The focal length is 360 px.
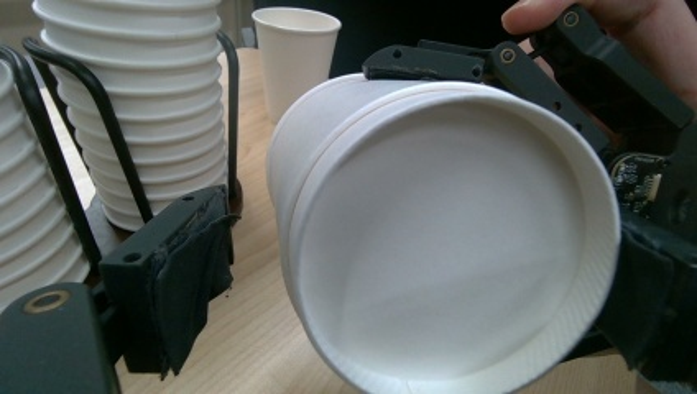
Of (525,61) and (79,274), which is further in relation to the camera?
(79,274)

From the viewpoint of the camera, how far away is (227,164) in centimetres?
26.2

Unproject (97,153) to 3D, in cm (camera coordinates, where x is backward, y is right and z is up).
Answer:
(-20.3, -14.4, 2.5)

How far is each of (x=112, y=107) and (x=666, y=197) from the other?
0.232 m

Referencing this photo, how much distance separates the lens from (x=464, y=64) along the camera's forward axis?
0.381ft

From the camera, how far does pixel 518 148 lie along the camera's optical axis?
6.6 centimetres

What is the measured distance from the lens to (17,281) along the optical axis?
169 mm

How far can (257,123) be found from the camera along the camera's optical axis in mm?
401

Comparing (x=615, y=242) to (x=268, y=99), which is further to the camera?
(x=268, y=99)

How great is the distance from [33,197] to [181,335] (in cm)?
14.5

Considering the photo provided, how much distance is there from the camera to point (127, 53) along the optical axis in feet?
0.557

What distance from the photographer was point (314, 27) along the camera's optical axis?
391 millimetres

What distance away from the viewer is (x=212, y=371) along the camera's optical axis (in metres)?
0.188

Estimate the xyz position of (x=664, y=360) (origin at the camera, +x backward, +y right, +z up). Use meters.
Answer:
(-0.065, 0.058, -0.030)

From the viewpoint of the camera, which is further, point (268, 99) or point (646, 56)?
point (268, 99)

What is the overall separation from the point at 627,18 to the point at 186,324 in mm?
163

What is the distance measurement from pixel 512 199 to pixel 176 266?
6.6 cm
